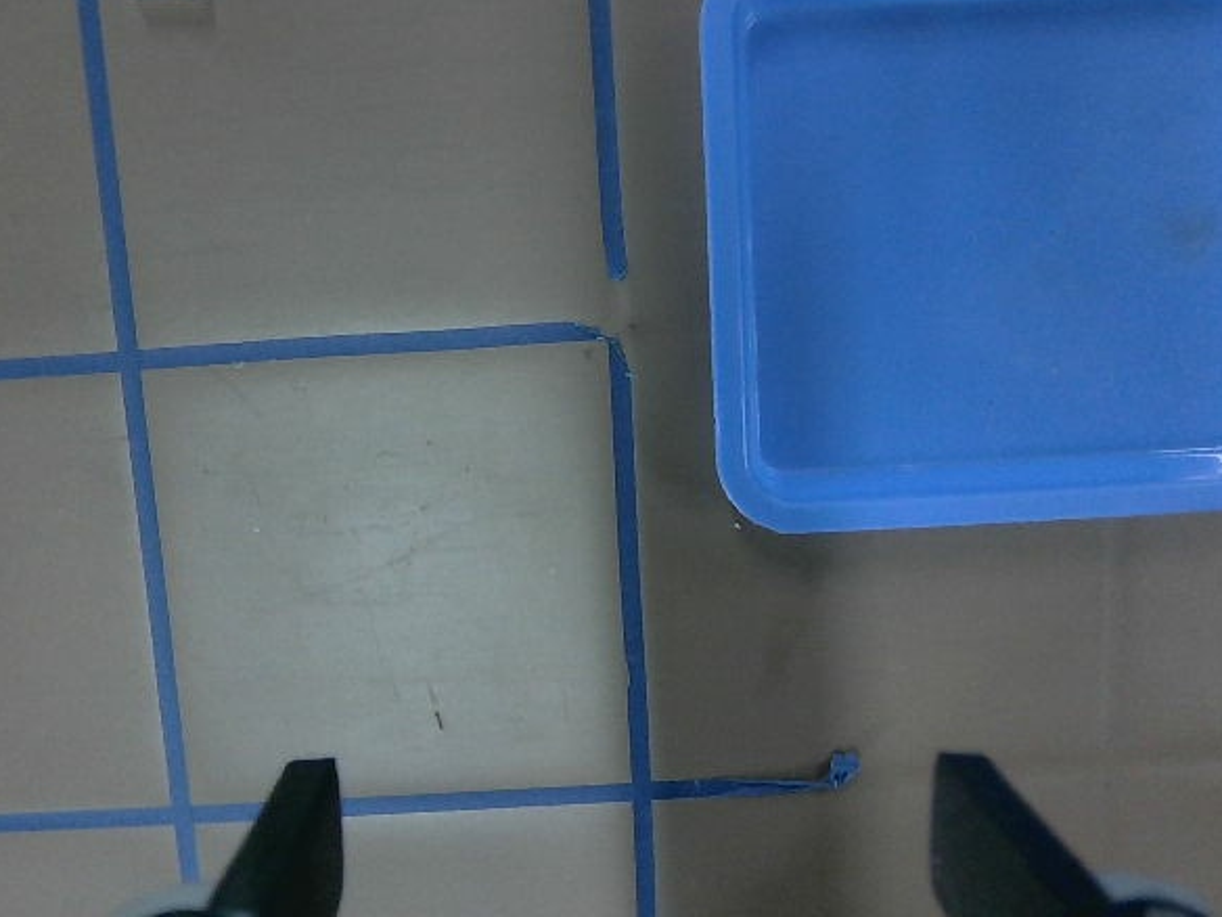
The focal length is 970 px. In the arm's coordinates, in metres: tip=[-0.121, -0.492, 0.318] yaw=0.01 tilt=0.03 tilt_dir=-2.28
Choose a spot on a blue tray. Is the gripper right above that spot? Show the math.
Blue tray: pixel (967, 122)
Going straight down, the gripper lands at: (602, 450)
Error right in the image: about 0.173 m
Error up in the image: about 0.157 m
Image right, in the arm's axes = (cos(yaw), sin(yaw)) = (cos(0.01), sin(0.01)) = (1.000, 0.010)
Image up, in the arm's axes = (-sin(yaw), cos(yaw)) = (-0.010, 1.000)
Move = error right * image right + error up * image up = 0.173 * (1.000, 0.010) + 0.157 * (-0.010, 1.000) = (0.171, 0.159) m
New position = tip + move = (-0.121, -0.492) + (0.171, 0.159) = (0.050, -0.333) m
Length of the move = sqrt(0.171^2 + 0.159^2) = 0.233 m
Lined up (within 0.02 m)? 0.233 >= 0.02, so no
